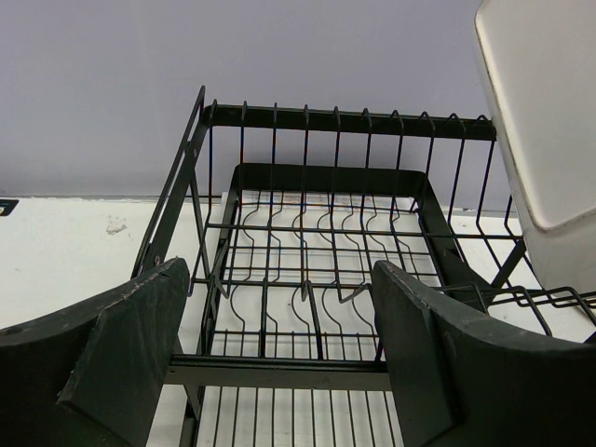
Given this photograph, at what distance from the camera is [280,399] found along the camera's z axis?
1.169ft

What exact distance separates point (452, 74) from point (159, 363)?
1.576 ft

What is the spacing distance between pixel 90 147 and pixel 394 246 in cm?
44.2

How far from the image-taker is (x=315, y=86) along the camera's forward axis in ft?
1.515

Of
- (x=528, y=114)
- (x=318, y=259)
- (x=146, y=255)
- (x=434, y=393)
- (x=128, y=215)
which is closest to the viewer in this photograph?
(x=434, y=393)

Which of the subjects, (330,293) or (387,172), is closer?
(330,293)

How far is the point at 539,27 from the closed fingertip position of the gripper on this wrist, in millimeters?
237

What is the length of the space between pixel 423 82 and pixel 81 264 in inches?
19.22

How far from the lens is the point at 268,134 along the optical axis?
51.1 centimetres

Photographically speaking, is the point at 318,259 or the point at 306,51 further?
the point at 318,259

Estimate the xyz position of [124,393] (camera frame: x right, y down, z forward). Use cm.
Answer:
(-4.5, 4.5, 9.7)

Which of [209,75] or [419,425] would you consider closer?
[419,425]

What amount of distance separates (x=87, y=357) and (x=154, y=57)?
43.1cm

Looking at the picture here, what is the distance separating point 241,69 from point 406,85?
0.688 feet

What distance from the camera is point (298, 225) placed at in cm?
51.7

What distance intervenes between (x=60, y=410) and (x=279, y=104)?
0.451 meters

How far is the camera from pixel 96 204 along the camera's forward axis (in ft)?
1.723

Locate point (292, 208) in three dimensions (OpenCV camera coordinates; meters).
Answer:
(0.003, -0.028, 0.543)

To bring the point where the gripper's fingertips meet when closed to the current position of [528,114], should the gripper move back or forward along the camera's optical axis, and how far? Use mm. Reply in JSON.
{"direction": "forward", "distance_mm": 82}

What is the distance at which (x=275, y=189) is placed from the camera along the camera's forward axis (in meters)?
0.563

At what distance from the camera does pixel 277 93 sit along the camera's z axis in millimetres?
466

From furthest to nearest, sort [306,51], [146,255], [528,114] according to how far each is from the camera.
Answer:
[306,51] → [528,114] → [146,255]

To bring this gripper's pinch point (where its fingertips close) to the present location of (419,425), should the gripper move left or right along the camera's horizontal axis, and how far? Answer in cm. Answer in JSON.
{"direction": "right", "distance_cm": 3.9}

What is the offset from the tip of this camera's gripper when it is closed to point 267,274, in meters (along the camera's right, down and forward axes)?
(-0.023, 0.040, 0.294)

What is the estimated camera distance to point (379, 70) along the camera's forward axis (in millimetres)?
451

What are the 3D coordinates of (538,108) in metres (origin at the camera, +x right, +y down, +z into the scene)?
(0.154, -0.074, 0.225)

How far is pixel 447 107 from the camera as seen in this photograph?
0.490 metres
